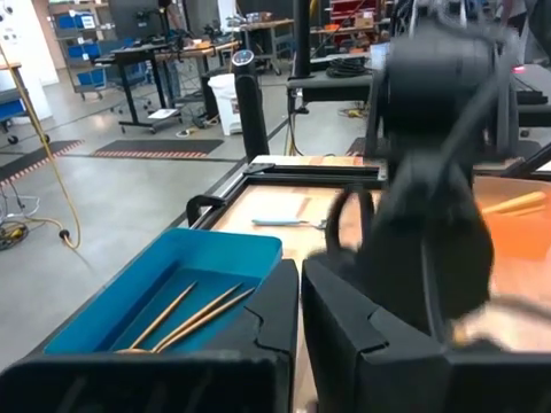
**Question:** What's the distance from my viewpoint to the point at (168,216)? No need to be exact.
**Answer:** 2.5 m, roughly.

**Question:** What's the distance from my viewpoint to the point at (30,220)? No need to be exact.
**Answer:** 2.7 m, roughly.

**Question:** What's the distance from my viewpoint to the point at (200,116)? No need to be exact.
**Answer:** 4.5 m, roughly.

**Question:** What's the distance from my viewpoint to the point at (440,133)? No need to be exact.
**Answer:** 0.2 m, roughly.

